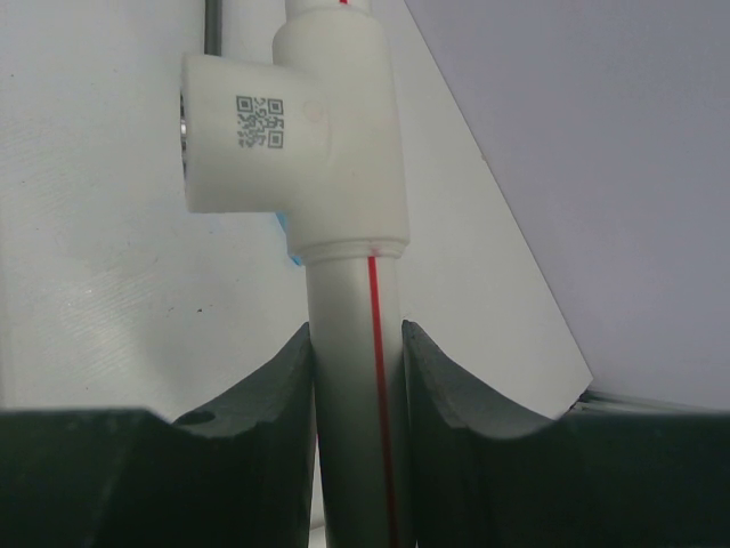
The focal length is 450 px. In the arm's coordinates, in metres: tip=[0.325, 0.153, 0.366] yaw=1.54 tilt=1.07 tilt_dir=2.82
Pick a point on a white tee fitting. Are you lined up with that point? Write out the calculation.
White tee fitting: at (294, 137)
Going straight down, the gripper lands at: (209, 332)
Gap right in the picture ≈ -0.039 m (as if seen from straight overhead; perspective puts the point's pixel right of the landing spot)
Gap up in the picture ≈ 0.042 m
Picture right, in the arm's axes = (cos(yaw), sin(yaw)) = (cos(1.54), sin(1.54)) = (0.031, 1.000)
Picture up, in the arm's axes = (-sin(yaw), cos(yaw)) = (-1.000, 0.031)
Move = gap right · picture right + gap up · picture up = -0.039 · (0.031, 1.000) + 0.042 · (-1.000, 0.031) = (-0.043, -0.038) m
New position = tip + move = (0.325, 0.153) + (-0.043, -0.038) = (0.282, 0.115) m
Distance to move = √((-0.043)² + (-0.038)²) = 0.057 m
Lined up (within 0.02 m)? 0.057 ≥ 0.02, so no
